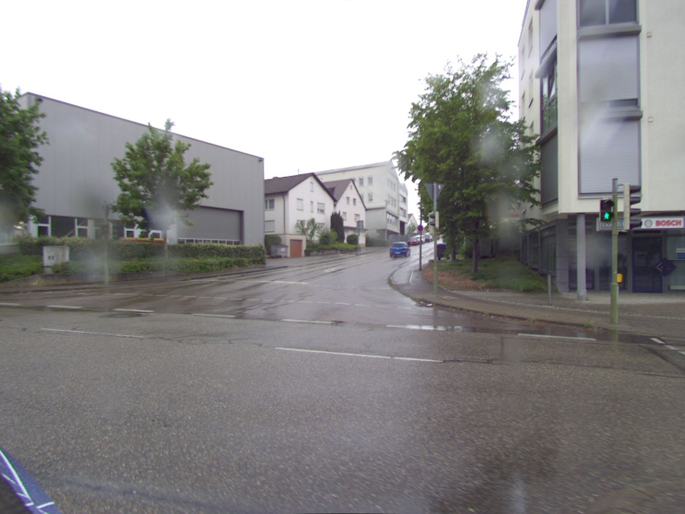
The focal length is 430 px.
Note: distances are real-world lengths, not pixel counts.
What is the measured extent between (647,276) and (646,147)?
533 centimetres

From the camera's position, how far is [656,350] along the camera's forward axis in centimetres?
1610

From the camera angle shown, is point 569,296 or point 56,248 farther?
point 56,248

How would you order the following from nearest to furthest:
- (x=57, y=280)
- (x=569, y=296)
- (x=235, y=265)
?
(x=569, y=296) < (x=57, y=280) < (x=235, y=265)

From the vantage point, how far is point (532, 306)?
549 inches

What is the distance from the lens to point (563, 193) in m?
14.4

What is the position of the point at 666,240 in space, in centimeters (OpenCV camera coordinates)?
(1222, -61, 1590)

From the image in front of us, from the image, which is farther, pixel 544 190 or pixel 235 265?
pixel 235 265

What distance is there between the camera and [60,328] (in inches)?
394

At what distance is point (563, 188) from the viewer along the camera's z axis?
14.3 metres

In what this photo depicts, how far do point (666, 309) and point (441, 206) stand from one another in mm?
8348

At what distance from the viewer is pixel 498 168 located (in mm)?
16260

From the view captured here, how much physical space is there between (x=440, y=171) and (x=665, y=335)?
443 inches

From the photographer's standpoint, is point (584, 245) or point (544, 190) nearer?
point (584, 245)

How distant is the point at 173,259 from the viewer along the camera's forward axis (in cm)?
2771

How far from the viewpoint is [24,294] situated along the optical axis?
1964 centimetres

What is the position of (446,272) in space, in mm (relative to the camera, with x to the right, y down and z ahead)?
(5671, 796, 23252)

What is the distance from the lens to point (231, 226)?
1753 inches

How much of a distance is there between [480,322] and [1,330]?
11899mm

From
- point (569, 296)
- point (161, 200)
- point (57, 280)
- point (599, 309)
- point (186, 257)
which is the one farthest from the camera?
point (186, 257)

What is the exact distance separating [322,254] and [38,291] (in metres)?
33.2

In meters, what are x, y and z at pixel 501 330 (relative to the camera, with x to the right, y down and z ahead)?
(3.83, 1.72, 10.21)

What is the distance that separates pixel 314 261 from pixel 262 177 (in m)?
10.8
